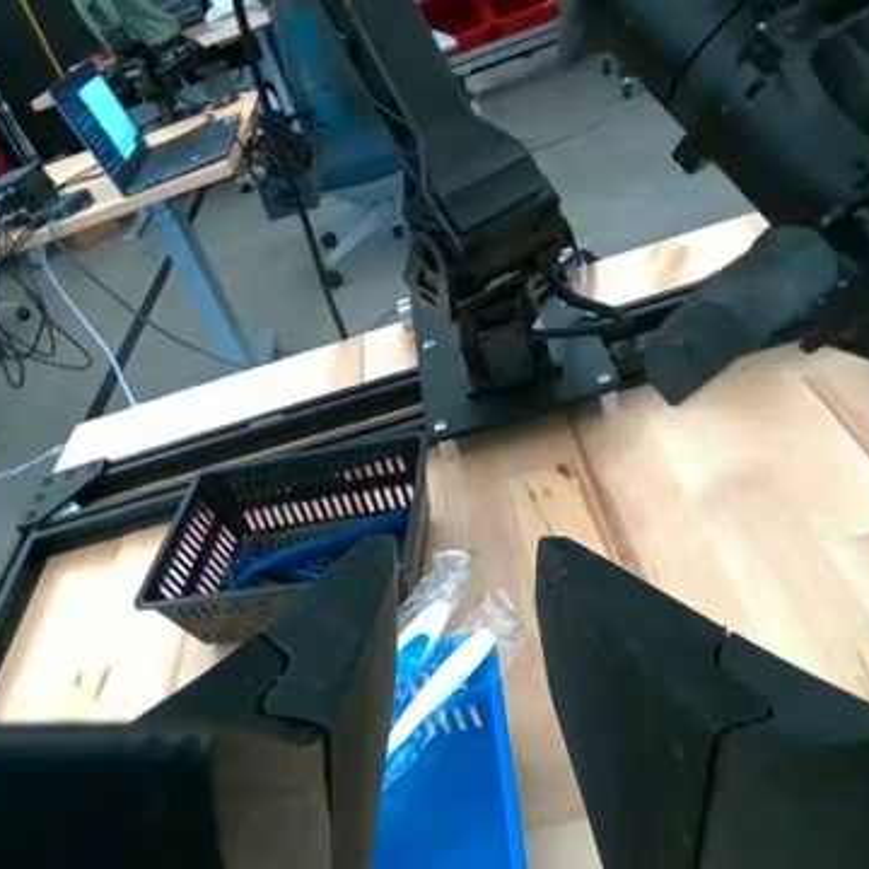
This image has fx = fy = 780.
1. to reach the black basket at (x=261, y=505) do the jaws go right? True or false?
False.
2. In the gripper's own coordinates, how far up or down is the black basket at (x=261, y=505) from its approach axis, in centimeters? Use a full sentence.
For the arm to point straight at the black basket at (x=261, y=505), its up/down shift in the tool frame is 15.6 centimeters down.
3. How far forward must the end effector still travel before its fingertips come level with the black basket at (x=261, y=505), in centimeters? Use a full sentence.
In the pointing direction, the distance still to close between the jaws and the black basket at (x=261, y=505) is 36.3 centimeters.
